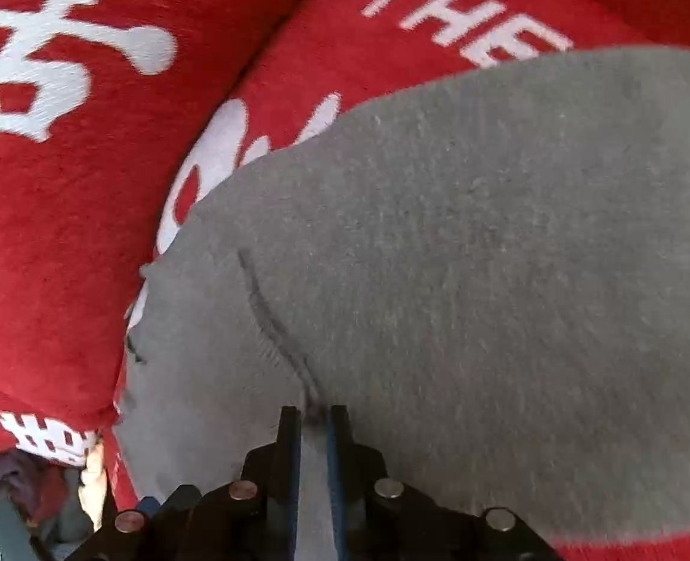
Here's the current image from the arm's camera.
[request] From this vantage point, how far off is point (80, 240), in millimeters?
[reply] 235 mm
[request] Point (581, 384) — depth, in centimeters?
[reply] 7.6 cm
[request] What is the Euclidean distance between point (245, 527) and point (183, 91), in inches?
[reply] 9.0 in
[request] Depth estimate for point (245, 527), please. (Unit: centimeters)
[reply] 6.5 cm
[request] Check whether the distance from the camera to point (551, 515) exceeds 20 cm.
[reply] no
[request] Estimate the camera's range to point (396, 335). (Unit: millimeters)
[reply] 116 mm
